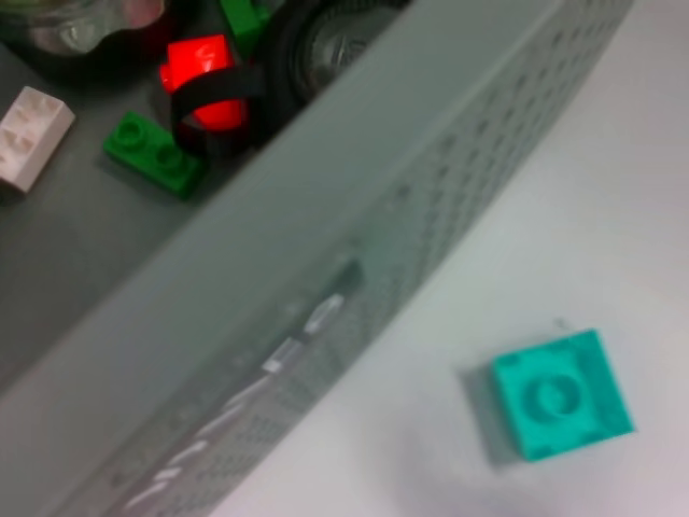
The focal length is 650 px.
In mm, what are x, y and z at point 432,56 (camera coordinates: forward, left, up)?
(57, -8, 18)

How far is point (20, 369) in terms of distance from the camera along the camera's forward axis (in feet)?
0.706

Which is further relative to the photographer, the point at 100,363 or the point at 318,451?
the point at 318,451

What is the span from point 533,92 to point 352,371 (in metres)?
0.111

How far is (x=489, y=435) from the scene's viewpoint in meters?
0.202

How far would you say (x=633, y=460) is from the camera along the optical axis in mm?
198

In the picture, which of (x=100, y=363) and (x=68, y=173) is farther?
(x=68, y=173)

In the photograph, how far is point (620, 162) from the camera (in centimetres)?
22.1

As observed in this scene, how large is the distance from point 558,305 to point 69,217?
0.545 ft

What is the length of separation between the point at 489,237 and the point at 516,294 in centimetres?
2.1

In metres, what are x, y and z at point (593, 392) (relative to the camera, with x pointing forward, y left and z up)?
(0.196, -0.076, -0.039)

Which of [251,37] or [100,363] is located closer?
[100,363]

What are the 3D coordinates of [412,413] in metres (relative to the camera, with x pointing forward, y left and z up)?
(0.205, -0.024, -0.047)

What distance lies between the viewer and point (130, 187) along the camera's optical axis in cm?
22.9

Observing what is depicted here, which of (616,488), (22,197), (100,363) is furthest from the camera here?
(22,197)

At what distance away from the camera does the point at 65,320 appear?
218 mm

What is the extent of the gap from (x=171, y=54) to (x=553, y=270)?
147mm

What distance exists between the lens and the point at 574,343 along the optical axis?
0.199 m

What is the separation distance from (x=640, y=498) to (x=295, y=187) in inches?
7.25

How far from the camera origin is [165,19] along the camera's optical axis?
0.222m

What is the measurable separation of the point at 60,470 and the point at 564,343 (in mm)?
172

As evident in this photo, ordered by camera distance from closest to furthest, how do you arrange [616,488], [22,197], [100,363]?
[100,363], [616,488], [22,197]

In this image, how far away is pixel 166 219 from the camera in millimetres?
225
